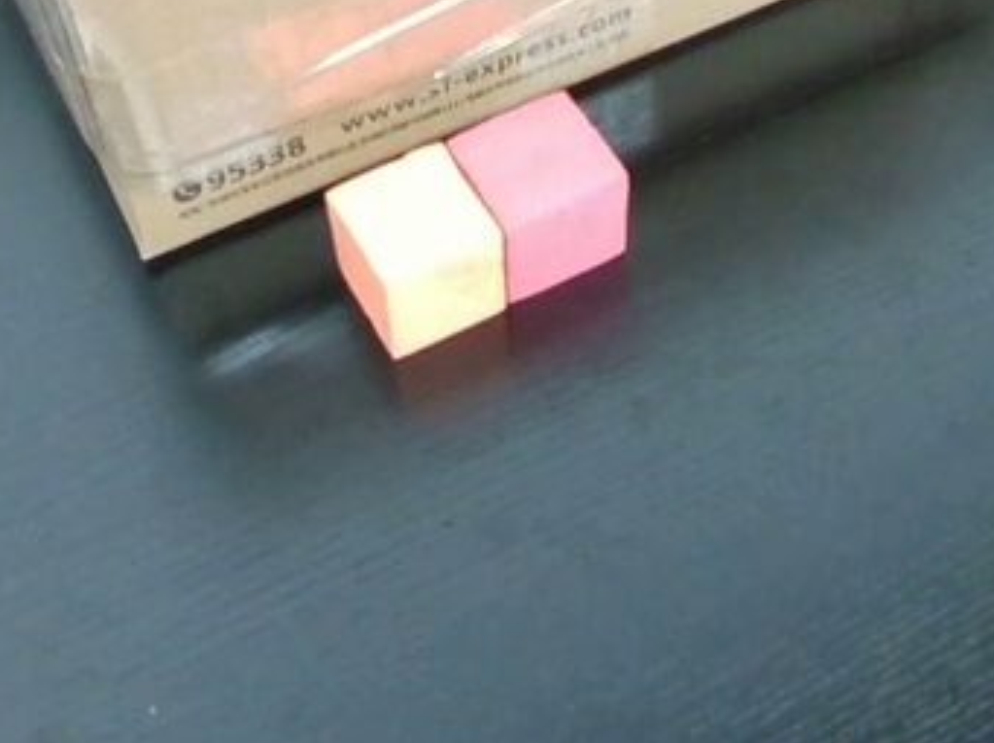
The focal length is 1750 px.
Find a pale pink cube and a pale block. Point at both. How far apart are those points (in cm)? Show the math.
Pale pink cube: at (543, 167), depth ≈ 47.9 cm
Pale block: at (418, 246), depth ≈ 46.3 cm
Offset in the image plane ≈ 4.0 cm
Depth offset = 47.9 − 46.3 = 1.6 cm
Distance = √(offset in the image plane² + depth offset²) = √(4.0² + 1.6²) = 4.3 cm
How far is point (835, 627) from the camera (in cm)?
42.4
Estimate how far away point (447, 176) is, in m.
0.48
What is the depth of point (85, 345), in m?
0.49
